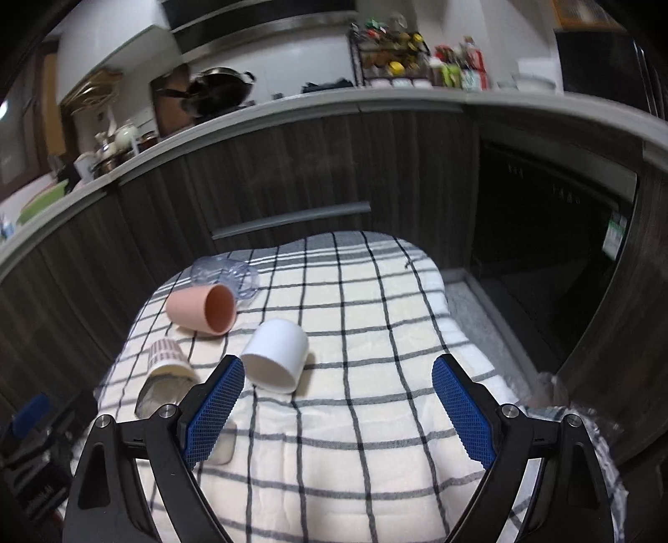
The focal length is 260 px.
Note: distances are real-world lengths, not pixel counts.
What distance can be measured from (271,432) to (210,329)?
0.558 ft

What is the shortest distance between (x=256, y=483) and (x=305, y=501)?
50 millimetres

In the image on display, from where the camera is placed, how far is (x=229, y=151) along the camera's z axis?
2.261 feet

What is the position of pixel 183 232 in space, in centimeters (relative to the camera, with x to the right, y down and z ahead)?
(-58.8, -21.2, 83.8)

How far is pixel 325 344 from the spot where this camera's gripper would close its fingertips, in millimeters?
191

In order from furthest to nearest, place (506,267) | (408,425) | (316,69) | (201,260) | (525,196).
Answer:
(316,69) > (506,267) > (525,196) > (201,260) > (408,425)

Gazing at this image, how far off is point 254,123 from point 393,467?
33.86 inches

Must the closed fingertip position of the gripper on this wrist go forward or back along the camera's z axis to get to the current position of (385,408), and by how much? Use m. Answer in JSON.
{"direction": "forward", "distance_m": 0.106}

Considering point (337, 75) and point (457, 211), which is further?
point (337, 75)

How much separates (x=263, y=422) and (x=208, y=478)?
0.090 meters

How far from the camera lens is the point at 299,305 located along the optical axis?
0.385 metres

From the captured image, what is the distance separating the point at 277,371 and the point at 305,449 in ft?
0.269

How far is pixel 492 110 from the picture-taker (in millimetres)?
530

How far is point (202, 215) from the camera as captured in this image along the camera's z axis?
811 millimetres

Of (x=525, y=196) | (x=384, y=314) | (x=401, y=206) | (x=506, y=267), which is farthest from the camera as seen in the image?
(x=401, y=206)

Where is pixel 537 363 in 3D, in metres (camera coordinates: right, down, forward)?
(0.596, 0.226, 0.573)

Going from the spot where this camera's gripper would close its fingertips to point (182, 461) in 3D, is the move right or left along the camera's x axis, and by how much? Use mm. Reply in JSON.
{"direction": "left", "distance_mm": 42}

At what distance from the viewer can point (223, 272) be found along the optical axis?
377 mm

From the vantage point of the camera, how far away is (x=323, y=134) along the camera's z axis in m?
0.690

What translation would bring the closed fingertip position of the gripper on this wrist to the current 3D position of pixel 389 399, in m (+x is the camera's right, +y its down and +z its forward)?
(0.051, 0.078, 0.113)

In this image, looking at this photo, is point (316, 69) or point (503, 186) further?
point (316, 69)

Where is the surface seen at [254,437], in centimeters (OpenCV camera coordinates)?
(-8.6, 15.2, 22.1)

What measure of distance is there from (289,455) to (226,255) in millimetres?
479

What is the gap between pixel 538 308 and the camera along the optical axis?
56.8 centimetres

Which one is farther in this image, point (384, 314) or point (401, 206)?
point (401, 206)

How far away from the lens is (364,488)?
172mm

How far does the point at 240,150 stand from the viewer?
693 mm
